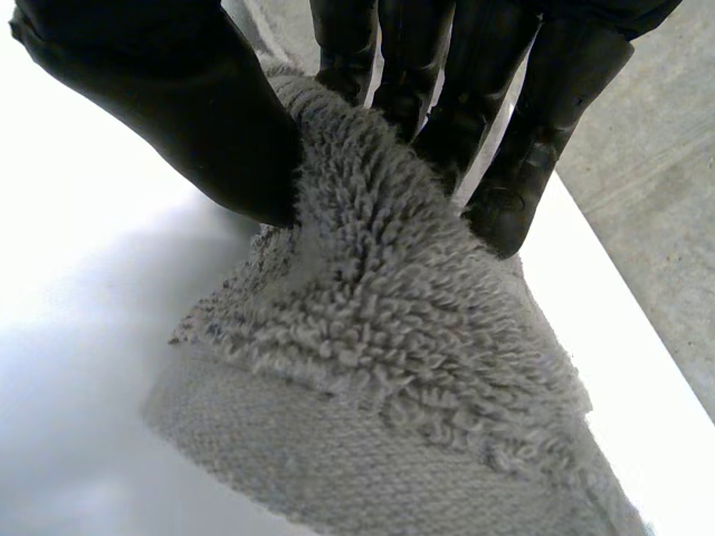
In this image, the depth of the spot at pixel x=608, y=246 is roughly 60 cm.
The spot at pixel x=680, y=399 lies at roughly 48 cm from the camera.
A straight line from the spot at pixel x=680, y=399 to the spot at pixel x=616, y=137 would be 34 cm long.
